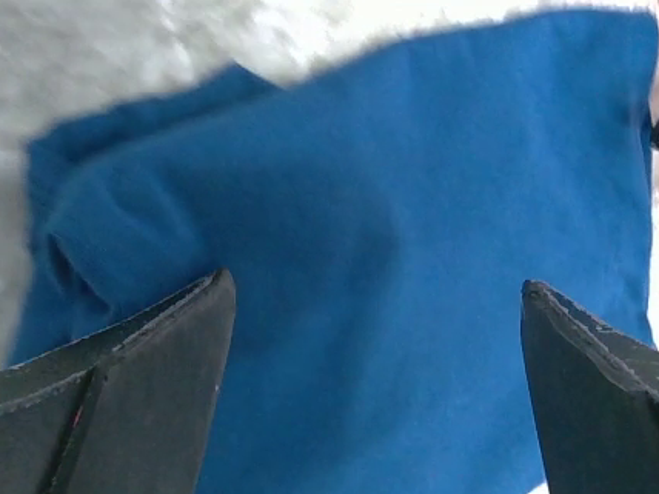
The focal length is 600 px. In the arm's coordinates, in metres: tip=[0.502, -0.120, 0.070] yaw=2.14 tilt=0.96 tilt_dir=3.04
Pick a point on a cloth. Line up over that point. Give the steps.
Cloth: at (379, 203)
Where the gripper would land: (296, 261)
Offset right in the picture ≈ 0.029 m
Offset up in the picture ≈ 0.014 m
Picture right, in the arm's axes = (cos(yaw), sin(yaw)) = (cos(2.14), sin(2.14)) = (-0.539, 0.842)
Picture up, in the arm's axes = (-sin(yaw), cos(yaw)) = (-0.842, -0.539)
Move = offset right · picture right + offset up · picture up = 0.029 · (-0.539, 0.842) + 0.014 · (-0.842, -0.539) = (-0.027, 0.017) m
Target = tip + move = (0.502, -0.120) + (-0.027, 0.017) = (0.475, -0.103) m
Length of the move = √((-0.027)² + 0.017²) = 0.032 m
Lined up to begin with (within 0.02 m)? 0.032 ≥ 0.02, so no
